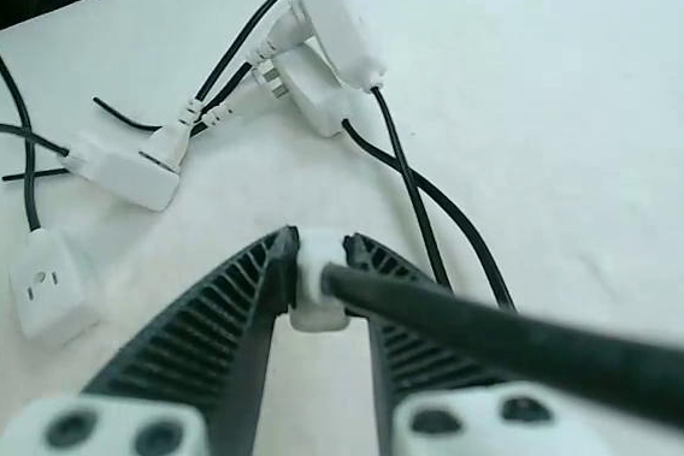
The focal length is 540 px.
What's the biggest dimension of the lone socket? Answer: I make the lone socket about 0.053 m.
